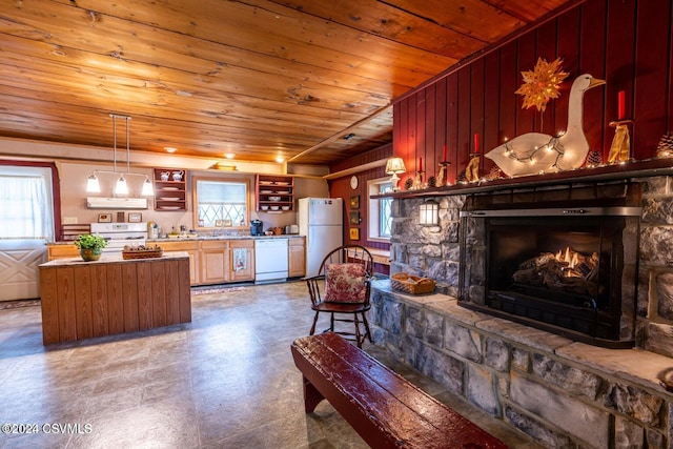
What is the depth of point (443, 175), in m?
2.57
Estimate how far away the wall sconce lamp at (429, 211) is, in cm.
271.5
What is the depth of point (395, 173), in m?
2.94
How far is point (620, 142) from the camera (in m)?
1.52
